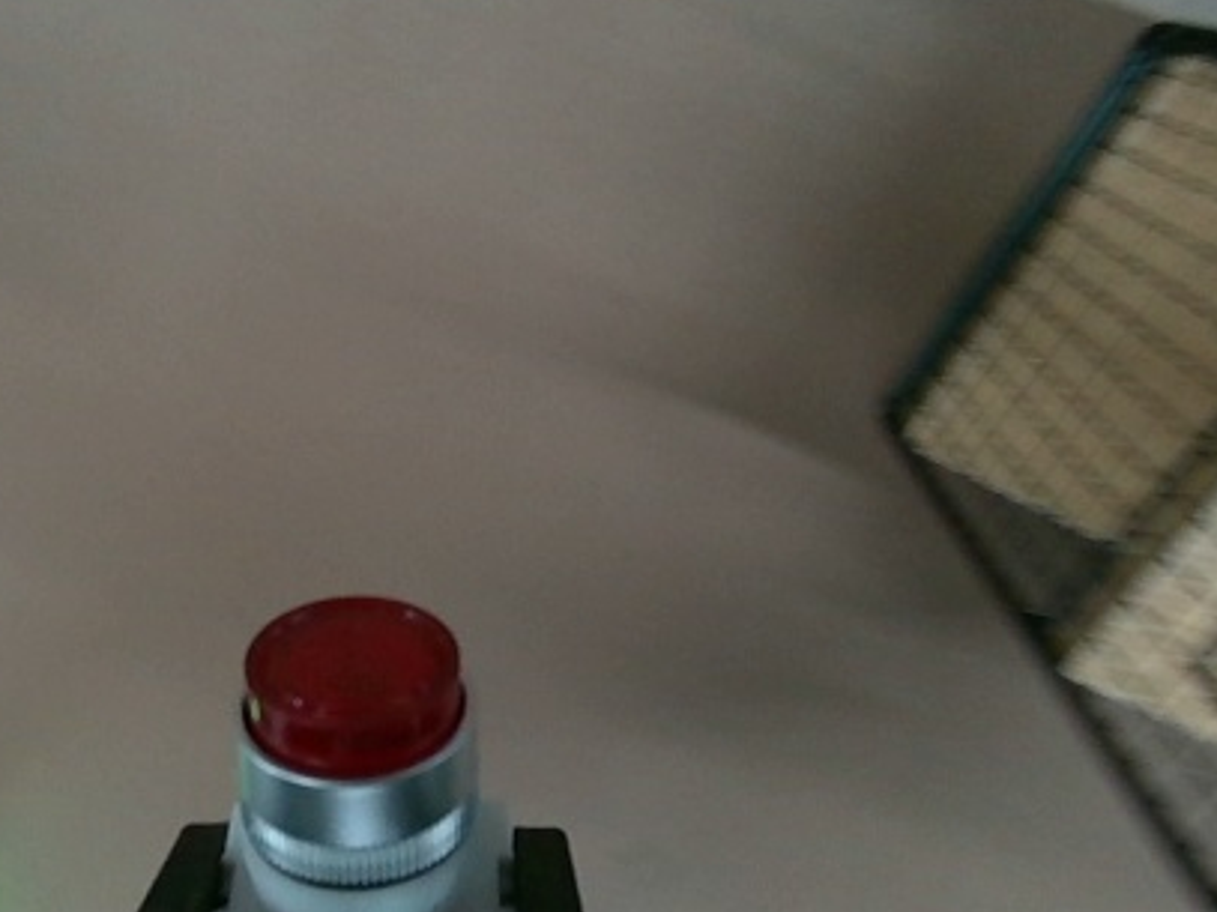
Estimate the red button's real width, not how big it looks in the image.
Approx. 0.9in.
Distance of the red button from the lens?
Approx. 4.9in.
